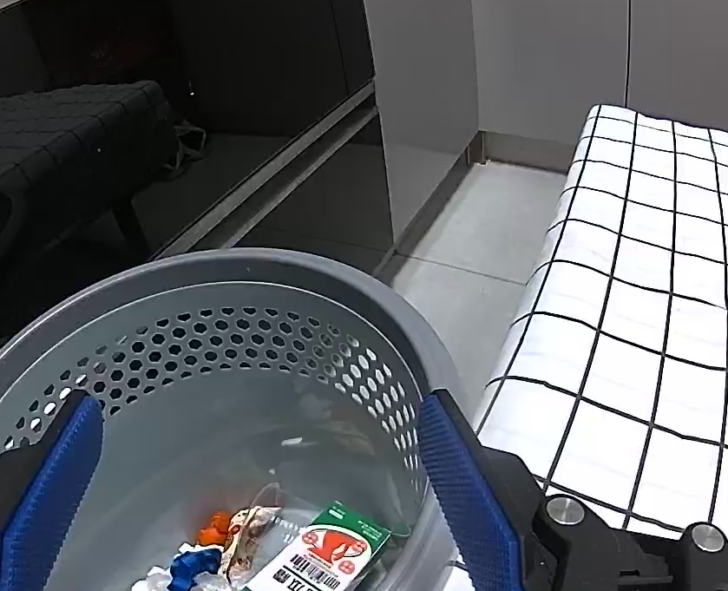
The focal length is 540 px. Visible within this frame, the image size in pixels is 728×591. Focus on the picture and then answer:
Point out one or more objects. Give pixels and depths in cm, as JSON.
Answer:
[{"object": "green-and-white carton", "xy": [298, 576], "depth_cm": 31.1}, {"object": "grey perforated waste basket", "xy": [240, 264], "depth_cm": 30.6}]

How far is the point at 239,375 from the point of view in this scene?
1.150ft

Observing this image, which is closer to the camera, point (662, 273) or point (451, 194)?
point (662, 273)

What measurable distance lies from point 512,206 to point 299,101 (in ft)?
2.225

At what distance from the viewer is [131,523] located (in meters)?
0.359

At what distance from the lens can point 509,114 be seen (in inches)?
45.44

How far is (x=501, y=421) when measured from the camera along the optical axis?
22.6 cm

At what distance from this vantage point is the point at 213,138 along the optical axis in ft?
1.523

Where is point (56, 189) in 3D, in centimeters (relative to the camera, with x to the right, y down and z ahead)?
(-21.7, -7.6, 33.1)

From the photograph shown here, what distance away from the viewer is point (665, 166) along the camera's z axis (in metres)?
0.378

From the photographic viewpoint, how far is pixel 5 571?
0.055 metres

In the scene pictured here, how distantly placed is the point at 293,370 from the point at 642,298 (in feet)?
0.718

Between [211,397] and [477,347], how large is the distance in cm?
56.3

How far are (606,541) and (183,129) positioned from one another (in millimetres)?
445

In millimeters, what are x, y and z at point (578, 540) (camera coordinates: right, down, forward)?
(34, 36, 70)

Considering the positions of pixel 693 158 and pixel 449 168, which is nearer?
pixel 693 158

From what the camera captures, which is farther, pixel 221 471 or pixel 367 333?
pixel 221 471

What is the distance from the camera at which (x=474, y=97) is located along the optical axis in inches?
44.70
